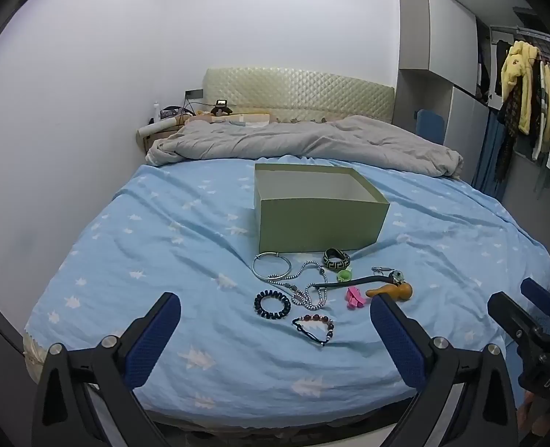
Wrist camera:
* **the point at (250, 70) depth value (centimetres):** 158
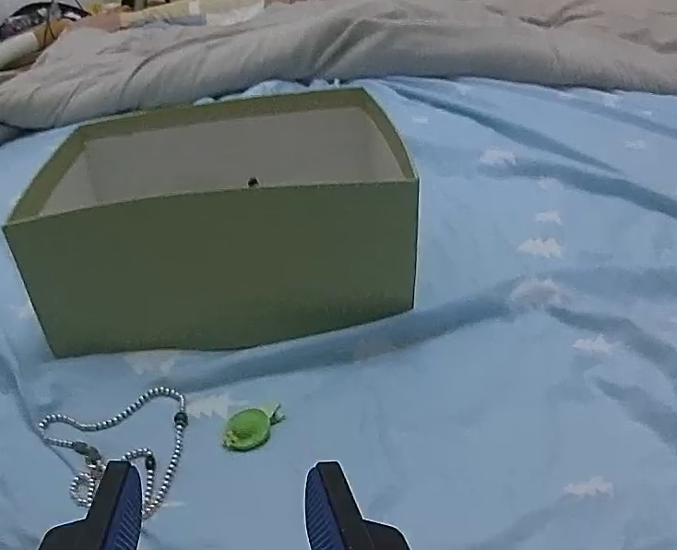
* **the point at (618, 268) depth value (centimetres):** 39
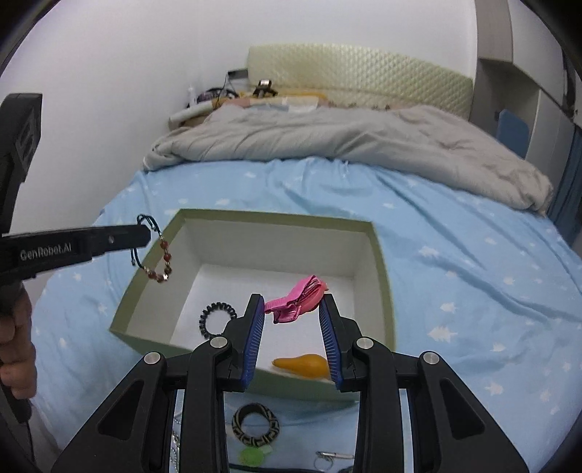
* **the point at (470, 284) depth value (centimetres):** 28
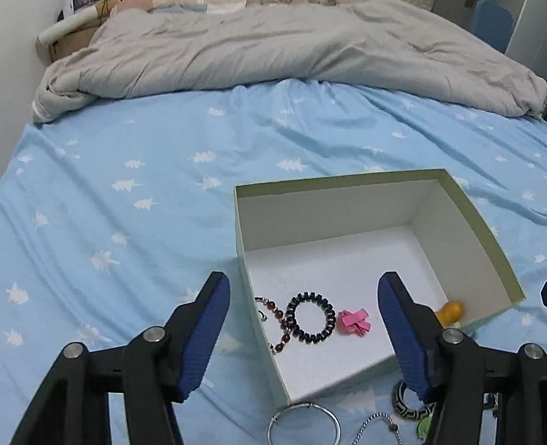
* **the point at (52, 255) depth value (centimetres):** 30
